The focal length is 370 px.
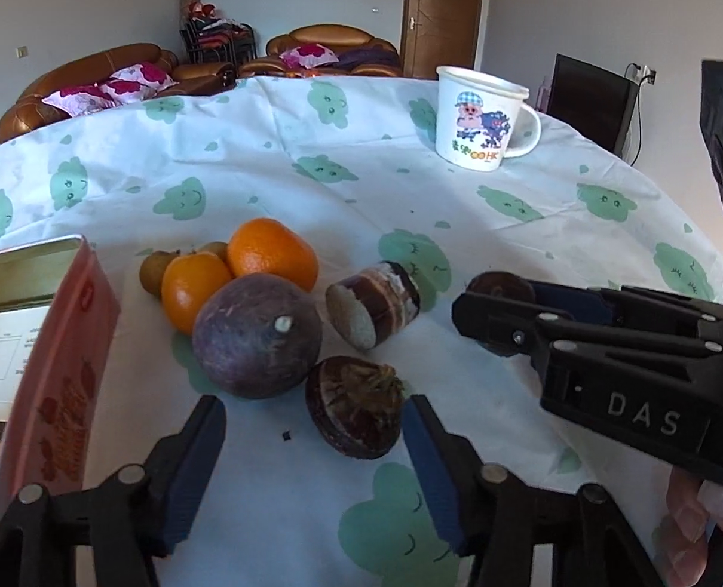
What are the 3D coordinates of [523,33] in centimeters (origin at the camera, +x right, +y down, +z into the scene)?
(166.7, -250.2, 262.5)

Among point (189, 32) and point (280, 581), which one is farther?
point (189, 32)

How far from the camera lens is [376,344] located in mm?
158

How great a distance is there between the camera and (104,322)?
15.0 centimetres

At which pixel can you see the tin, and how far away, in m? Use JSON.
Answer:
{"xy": [2, 272], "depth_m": 0.137}

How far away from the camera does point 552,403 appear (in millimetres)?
83

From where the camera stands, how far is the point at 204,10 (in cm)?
290.8

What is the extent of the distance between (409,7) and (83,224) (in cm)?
449.1

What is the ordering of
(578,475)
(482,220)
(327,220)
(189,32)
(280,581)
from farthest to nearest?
(189,32)
(482,220)
(327,220)
(578,475)
(280,581)

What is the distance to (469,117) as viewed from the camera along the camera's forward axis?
12.65 inches

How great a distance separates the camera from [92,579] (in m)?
0.07

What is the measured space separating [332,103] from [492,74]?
163.07 inches

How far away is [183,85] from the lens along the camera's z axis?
2.46 metres

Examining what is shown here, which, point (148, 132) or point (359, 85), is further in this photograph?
point (359, 85)

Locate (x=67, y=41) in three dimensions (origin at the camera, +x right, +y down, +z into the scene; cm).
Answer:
(-222.9, -210.6, 165.5)

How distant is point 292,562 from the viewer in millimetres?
98

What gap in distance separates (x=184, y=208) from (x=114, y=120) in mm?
156

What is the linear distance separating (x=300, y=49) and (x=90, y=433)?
378.8cm
